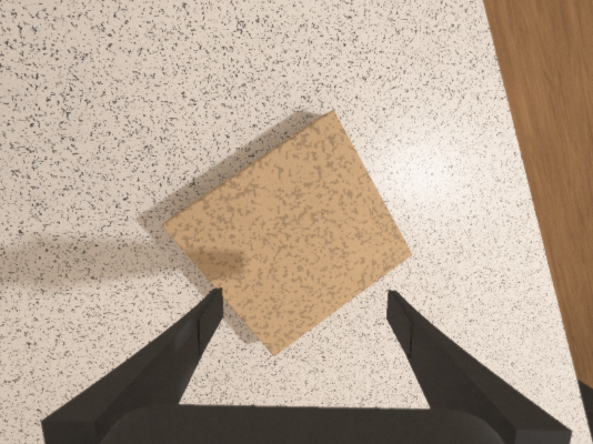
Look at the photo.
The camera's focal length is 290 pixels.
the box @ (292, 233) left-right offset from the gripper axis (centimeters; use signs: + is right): -0.9
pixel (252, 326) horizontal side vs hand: left
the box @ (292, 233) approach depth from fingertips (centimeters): 7.0
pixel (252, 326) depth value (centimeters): 22.2
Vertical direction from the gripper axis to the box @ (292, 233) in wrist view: up
